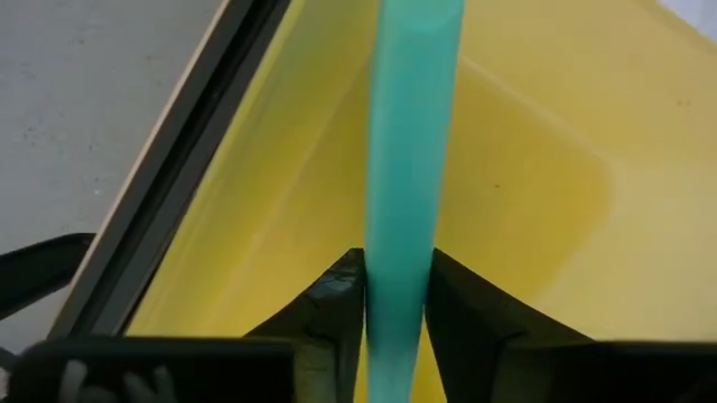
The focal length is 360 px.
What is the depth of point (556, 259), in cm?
14.1
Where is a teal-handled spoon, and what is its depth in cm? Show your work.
Location: (404, 133)
Edge pixels: (367, 195), (438, 203)
Size in pixels = √((438 − 367)² + (203 − 195)²) = 71 px
True size ≈ 1.6 cm
Depth = focal length × true size ÷ size in pixels = 360 × 1.6 ÷ 71 = 8.1 cm
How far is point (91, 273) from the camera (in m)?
0.133
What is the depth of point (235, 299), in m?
0.145
